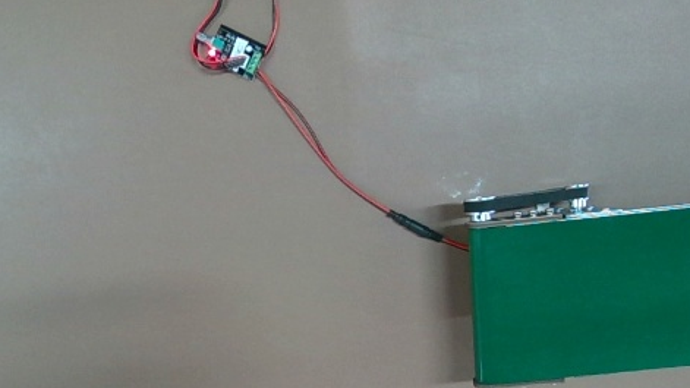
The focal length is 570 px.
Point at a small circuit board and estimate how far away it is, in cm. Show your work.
Location: (235, 46)
Endpoints: (211, 40), (260, 64)
Size in the image = √((260 − 211)² + (64 − 40)²) = 55 px
True size ≈ 5.2 cm
Distance from the camera = focal length × true size ÷ size in the image = 570 × 5.2 ÷ 55 = 53.9 cm
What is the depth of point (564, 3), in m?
0.530
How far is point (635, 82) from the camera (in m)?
0.541
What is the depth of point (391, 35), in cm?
54.1
